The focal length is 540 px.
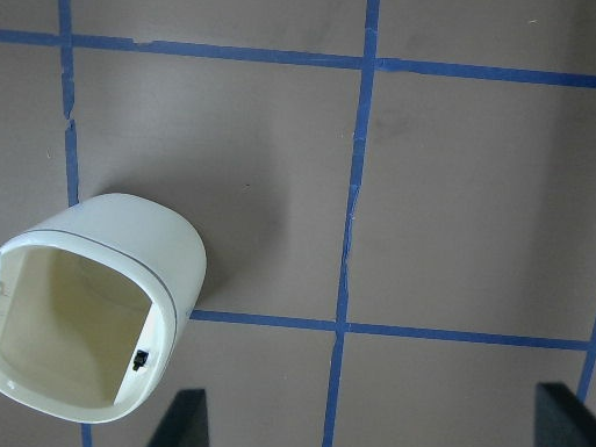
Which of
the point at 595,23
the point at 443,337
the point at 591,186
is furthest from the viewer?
the point at 443,337

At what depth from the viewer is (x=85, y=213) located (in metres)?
0.396

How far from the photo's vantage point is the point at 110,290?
1.652ft

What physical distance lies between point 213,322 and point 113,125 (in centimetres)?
19.7

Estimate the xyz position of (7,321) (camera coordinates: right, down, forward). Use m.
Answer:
(-0.198, 0.066, 0.382)

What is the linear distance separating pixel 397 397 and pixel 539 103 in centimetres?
30.1

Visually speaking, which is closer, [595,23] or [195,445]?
[195,445]

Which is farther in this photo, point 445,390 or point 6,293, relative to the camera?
point 445,390

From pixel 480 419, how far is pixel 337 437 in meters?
0.142

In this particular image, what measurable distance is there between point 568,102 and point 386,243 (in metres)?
0.190

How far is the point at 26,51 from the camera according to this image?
439mm

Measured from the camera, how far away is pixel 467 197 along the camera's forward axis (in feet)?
1.480

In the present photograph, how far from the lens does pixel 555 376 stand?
1.645 ft

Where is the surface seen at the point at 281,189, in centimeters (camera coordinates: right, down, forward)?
(-1.4, -2.9, 46.2)

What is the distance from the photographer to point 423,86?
1.389 feet

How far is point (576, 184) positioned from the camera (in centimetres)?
43.9

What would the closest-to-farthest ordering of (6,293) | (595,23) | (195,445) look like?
(195,445) < (6,293) < (595,23)

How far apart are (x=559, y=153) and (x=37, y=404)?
43.8 cm

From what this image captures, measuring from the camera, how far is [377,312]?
494 mm

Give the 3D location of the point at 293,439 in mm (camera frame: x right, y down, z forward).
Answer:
(-4, 216, 548)

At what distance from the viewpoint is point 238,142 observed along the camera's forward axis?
0.451 meters

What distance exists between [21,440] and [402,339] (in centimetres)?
40.1
